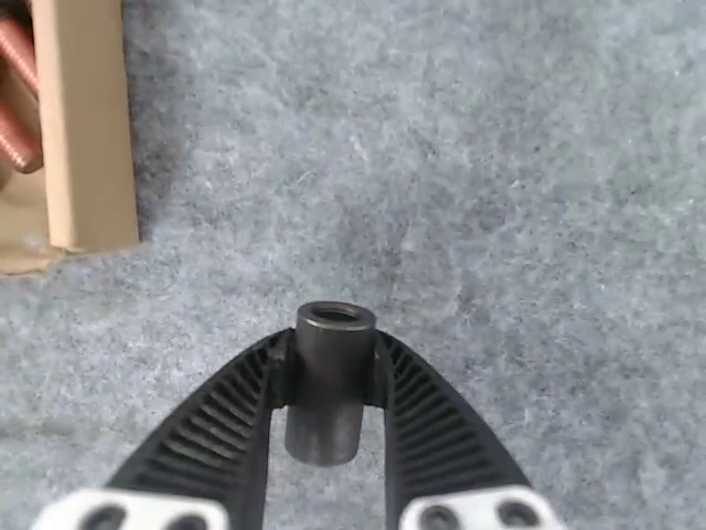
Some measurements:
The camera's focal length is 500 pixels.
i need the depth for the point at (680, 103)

14.8 cm

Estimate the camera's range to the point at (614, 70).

14.7 cm

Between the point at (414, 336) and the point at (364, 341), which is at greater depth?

the point at (414, 336)

